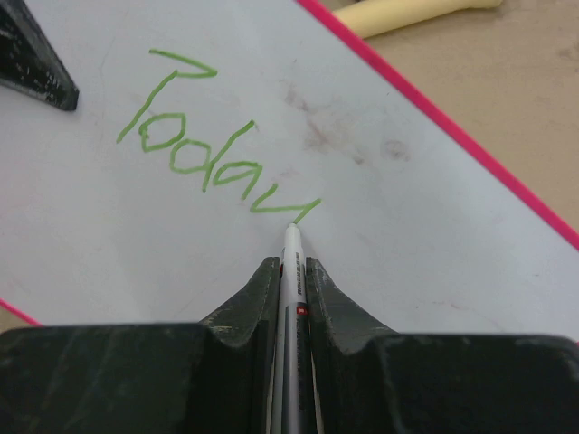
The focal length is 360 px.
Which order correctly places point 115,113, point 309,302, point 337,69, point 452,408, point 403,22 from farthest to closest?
point 403,22, point 115,113, point 337,69, point 309,302, point 452,408

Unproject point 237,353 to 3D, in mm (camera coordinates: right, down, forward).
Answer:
(-7, 16, 44)

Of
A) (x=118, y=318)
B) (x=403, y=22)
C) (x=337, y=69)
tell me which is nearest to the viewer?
(x=337, y=69)

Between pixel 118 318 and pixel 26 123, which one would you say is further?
pixel 118 318

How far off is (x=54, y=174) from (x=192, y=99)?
9.6 centimetres

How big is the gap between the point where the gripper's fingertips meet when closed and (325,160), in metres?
0.055

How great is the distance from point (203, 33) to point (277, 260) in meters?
0.106

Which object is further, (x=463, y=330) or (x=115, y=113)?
(x=463, y=330)

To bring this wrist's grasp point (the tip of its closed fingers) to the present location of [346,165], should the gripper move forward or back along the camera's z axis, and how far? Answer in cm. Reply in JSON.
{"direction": "forward", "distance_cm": 2.2}

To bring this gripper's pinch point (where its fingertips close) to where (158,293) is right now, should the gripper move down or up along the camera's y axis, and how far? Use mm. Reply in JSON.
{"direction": "down", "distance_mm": 26}

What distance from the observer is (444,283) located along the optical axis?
0.190 meters

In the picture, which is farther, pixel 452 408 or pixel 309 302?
pixel 309 302

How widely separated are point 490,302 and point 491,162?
3.07 inches

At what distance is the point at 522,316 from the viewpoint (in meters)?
0.192

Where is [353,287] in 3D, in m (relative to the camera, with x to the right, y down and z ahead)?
(0.032, 0.036, 0.198)

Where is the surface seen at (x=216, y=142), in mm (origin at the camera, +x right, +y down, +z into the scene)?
(-40, -40, 176)

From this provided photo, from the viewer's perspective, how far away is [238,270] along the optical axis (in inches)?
8.08

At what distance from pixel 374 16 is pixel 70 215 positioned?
0.312 metres

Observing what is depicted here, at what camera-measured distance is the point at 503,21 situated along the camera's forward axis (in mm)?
379

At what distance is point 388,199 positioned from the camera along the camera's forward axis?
0.175m

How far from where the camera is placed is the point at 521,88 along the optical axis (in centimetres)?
37.0

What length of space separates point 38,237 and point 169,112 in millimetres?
123

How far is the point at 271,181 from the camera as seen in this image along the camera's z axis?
0.590 ft

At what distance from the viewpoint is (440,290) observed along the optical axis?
0.629ft

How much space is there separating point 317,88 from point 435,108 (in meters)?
0.053

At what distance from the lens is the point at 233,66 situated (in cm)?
16.0

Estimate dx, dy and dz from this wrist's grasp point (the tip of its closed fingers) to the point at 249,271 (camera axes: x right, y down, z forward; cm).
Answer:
(-2.6, 1.0, 5.5)
